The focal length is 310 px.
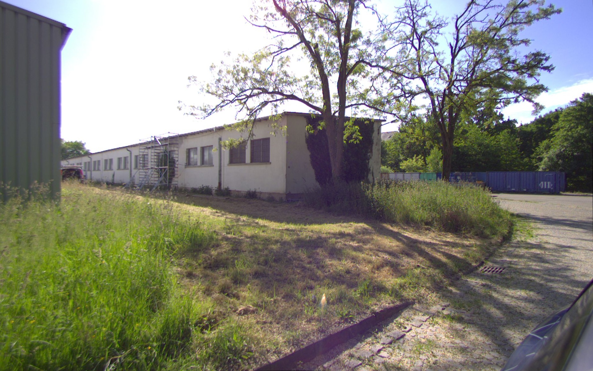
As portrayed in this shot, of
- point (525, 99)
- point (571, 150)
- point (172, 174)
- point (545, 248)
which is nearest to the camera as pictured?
point (545, 248)

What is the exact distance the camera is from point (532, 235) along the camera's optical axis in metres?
9.06

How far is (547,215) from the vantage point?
14.0 meters

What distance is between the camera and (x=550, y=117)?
72.6m

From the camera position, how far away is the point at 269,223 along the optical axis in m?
9.11

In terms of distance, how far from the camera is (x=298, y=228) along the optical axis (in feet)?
26.1

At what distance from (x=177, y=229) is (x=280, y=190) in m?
9.88

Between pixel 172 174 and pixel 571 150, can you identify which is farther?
pixel 571 150

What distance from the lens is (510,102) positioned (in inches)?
843

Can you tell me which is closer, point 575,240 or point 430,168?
point 575,240

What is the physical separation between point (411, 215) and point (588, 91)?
5286 centimetres

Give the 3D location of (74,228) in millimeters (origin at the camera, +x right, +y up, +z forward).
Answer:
(-2956, -600, 4163)

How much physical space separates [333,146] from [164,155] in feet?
56.9

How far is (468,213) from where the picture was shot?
8.99 m

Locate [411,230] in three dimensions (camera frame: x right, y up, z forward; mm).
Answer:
(3494, -1376, 8969)

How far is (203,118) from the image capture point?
42.1 ft

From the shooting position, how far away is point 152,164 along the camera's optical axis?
28.6 m

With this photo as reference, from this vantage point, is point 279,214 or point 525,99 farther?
point 525,99

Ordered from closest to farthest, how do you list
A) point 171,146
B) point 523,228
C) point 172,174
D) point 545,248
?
1. point 545,248
2. point 523,228
3. point 172,174
4. point 171,146

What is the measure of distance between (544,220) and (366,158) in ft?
34.6

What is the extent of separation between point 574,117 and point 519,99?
1514 inches

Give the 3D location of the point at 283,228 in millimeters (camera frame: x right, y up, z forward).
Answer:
(-246, -1157, 7898)

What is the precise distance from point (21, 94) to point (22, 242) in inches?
150
